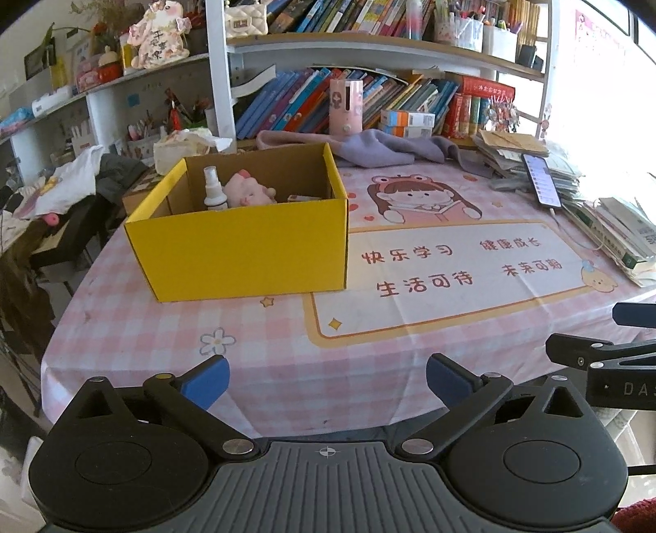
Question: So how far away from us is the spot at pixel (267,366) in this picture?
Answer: 28.2 centimetres

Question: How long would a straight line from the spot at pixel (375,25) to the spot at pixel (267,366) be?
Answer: 82.4 centimetres

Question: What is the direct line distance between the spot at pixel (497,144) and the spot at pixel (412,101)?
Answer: 26.9 centimetres

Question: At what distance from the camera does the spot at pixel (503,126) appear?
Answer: 73.5 centimetres

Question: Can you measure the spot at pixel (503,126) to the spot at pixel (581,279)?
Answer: 60.4 centimetres

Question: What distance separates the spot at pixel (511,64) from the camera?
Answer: 58.1 centimetres

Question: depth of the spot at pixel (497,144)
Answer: 62.6 centimetres

